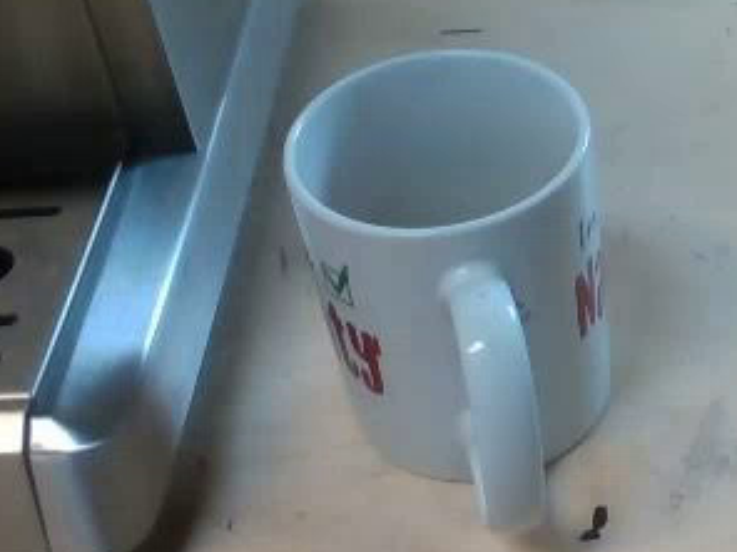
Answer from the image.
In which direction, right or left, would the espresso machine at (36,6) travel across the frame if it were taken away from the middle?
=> left
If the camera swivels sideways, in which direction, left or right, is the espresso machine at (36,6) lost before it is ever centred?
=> right
